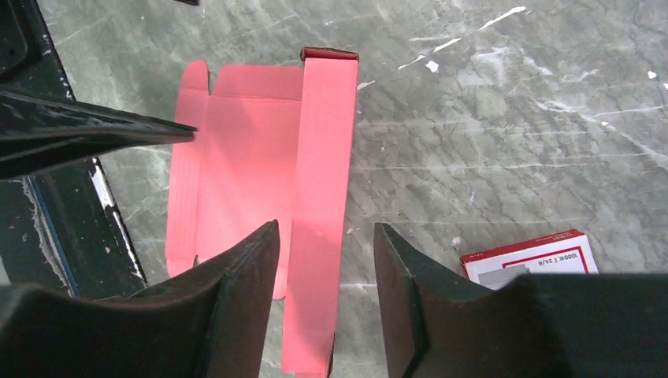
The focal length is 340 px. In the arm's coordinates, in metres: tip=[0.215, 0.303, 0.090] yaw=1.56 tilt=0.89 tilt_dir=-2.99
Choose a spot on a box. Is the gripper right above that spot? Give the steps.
Box: pixel (555, 253)
Going straight down, the gripper lands at: (327, 230)
Offset right in the picture ≈ 0.115 m
Offset up in the picture ≈ -0.019 m
Picture right, in the arm's axes = (cos(yaw), sin(yaw)) = (cos(1.56), sin(1.56)) = (0.011, 1.000)
Picture up, in the arm's axes = (-sin(yaw), cos(yaw)) = (-1.000, 0.011)
Move = offset right × picture right + offset up × picture up = 0.115 × (0.011, 1.000) + (-0.019) × (-1.000, 0.011) = (0.020, 0.115) m
New position = tip + move = (0.215, 0.303) + (0.020, 0.115) = (0.235, 0.418) m
Length of the move = √(0.020² + 0.115²) = 0.117 m
Lined up (within 0.02 m)? 0.117 ≥ 0.02, so no
